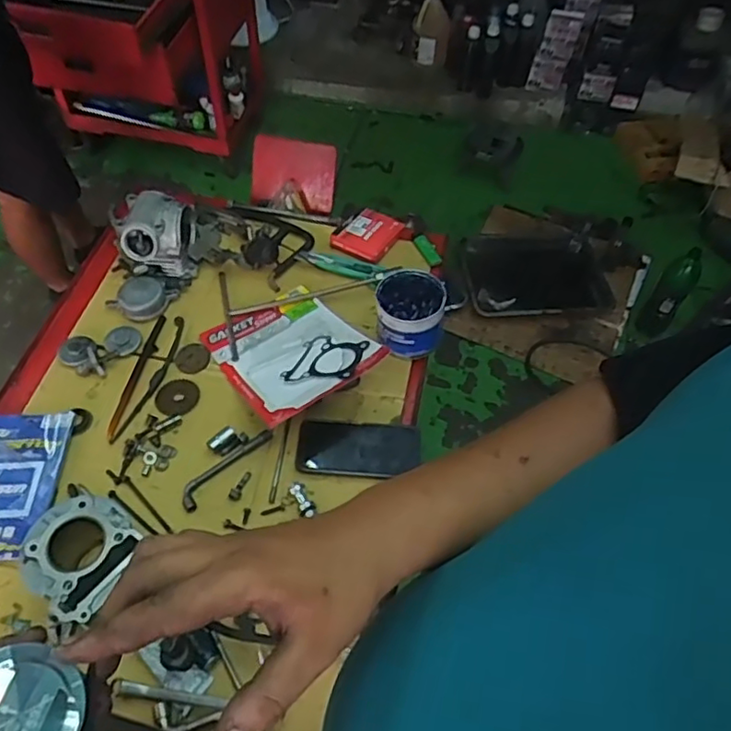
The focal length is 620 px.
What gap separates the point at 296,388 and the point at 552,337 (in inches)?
48.23

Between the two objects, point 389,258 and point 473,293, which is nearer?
point 389,258

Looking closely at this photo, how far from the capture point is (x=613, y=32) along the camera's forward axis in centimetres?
237.2

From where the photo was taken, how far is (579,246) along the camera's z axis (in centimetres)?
209.4

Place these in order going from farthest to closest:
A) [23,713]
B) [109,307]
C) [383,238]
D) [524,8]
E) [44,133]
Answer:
[524,8] > [44,133] > [383,238] > [109,307] > [23,713]

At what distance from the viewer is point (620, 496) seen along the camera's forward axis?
0.29 metres

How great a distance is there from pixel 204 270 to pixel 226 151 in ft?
4.31

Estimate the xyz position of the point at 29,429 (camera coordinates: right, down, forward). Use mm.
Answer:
(-463, 88, 855)

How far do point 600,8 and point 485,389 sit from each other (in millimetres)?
1613

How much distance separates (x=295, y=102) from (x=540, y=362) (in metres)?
1.44

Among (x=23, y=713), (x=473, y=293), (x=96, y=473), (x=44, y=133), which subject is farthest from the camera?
(x=473, y=293)

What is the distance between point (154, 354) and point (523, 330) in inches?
48.23

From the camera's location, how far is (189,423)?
879mm

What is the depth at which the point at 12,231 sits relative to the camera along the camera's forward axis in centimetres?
149.5

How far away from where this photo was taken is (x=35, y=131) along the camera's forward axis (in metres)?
1.31

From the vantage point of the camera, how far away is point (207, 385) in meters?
0.92

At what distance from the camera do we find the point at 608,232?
210.4 cm

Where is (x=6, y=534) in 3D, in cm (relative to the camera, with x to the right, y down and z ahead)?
(-44.6, 21.0, 77.1)

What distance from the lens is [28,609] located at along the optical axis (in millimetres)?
728

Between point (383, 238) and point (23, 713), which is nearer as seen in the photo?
point (23, 713)

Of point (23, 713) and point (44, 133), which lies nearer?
point (23, 713)

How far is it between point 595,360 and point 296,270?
3.712ft

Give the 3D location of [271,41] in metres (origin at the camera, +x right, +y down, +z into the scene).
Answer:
(-0.392, -1.343, 2.569)
